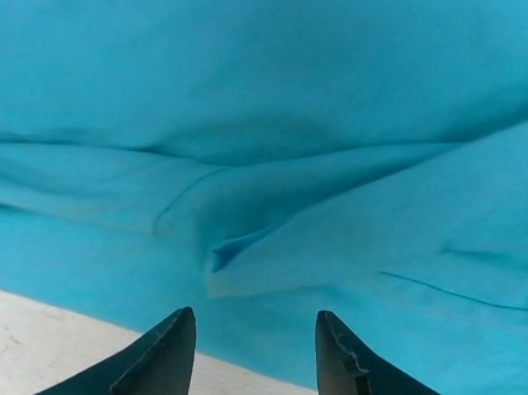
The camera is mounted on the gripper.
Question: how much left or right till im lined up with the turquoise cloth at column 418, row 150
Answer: Right by 62 mm

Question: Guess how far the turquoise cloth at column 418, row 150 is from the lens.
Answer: 191 mm

